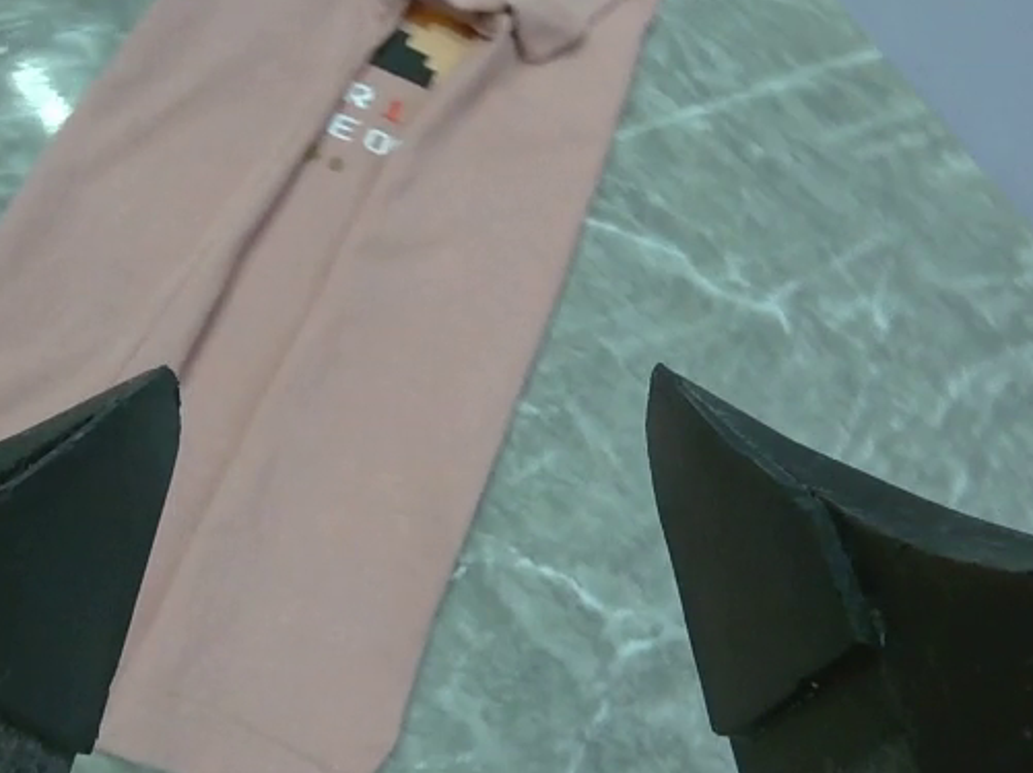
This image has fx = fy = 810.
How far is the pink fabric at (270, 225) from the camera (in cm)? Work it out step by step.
True size: about 25.2 cm
Opposite edges: (53, 145), (542, 327)
Apparent size = sqrt((542 - 53)^2 + (327 - 145)^2) = 522 px
Distance from the camera = focal length * true size / apparent size = 810 * 25.2 / 522 = 39.1 cm
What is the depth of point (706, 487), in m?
0.115
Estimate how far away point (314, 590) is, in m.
0.352
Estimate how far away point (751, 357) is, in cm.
43.6
